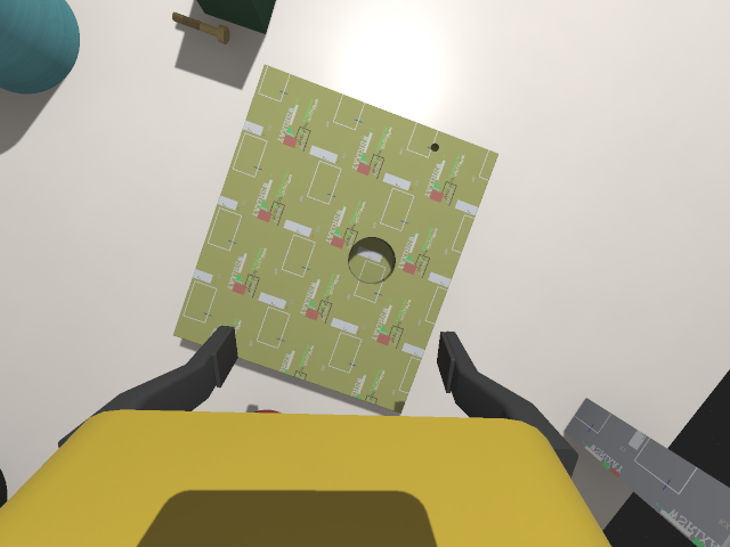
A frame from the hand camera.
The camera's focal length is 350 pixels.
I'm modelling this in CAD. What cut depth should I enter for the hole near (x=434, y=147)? 7 mm
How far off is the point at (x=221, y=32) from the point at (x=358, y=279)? 204 mm
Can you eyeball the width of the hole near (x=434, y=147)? 6 mm
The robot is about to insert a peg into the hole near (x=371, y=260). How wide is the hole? 35 mm
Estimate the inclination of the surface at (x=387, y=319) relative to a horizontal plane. 0 degrees
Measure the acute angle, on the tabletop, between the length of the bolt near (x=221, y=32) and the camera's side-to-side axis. 19 degrees
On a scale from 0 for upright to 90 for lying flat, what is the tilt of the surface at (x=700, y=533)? 0 degrees
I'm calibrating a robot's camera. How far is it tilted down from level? 86 degrees
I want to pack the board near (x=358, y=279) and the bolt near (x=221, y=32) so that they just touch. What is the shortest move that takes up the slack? 39 mm
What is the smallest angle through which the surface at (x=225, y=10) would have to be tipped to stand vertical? 0 degrees
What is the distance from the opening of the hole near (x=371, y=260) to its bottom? 18 mm
